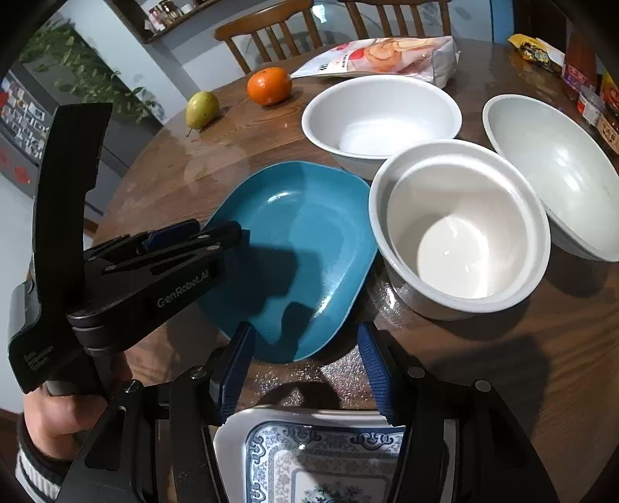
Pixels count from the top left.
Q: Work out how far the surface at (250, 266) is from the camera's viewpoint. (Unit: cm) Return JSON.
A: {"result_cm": 17.2}
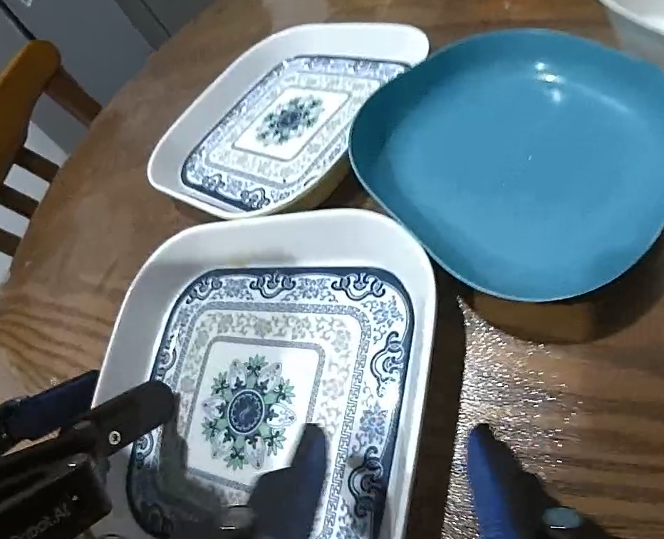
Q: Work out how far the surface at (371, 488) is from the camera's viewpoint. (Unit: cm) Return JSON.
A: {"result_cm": 12.4}
